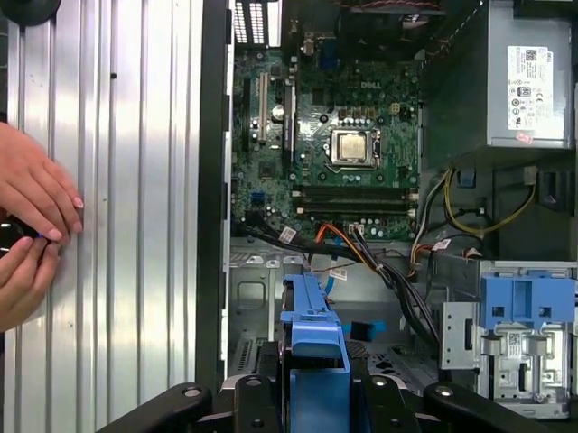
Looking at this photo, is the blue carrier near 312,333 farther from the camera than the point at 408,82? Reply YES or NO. NO
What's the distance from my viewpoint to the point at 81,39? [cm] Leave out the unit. 48.2
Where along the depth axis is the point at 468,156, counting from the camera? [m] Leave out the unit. 0.382
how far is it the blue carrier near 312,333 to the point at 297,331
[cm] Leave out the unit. 0.5
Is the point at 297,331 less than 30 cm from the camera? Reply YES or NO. YES
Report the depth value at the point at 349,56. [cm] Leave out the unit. 42.7
